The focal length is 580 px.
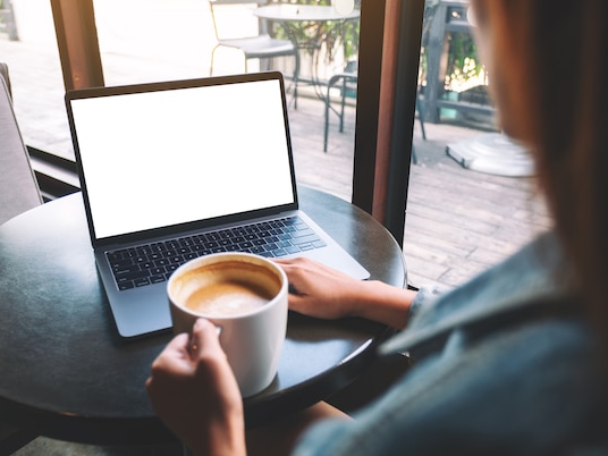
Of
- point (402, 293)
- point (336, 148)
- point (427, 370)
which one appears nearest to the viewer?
point (427, 370)

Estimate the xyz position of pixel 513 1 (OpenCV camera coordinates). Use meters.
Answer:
(0.12, -0.13, 0.33)

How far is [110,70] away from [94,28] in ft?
0.87

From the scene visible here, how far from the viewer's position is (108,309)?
0.80 metres

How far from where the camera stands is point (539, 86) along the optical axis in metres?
0.32

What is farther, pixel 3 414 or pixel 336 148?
pixel 336 148

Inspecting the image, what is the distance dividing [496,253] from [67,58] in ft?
5.62

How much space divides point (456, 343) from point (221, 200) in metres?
0.68

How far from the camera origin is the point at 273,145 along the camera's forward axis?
103cm

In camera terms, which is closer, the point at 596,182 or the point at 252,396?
the point at 596,182

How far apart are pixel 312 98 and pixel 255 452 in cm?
299

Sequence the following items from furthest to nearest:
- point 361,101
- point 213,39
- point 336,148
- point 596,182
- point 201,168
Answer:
point 336,148, point 213,39, point 361,101, point 201,168, point 596,182

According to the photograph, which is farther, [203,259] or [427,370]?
[203,259]

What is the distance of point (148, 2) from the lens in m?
2.50

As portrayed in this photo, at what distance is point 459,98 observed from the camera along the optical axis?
2514 millimetres

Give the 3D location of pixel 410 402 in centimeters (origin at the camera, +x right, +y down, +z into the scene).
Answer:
(7, 11, 36)

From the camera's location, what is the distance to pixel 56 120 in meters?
3.11

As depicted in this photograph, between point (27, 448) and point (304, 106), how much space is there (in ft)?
8.70

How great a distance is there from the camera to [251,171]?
1017 millimetres

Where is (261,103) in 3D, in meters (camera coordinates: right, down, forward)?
(-0.07, -0.22, 1.01)

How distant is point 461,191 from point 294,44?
1.18 metres

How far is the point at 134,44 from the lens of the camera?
8.59 feet

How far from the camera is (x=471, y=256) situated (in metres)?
2.13
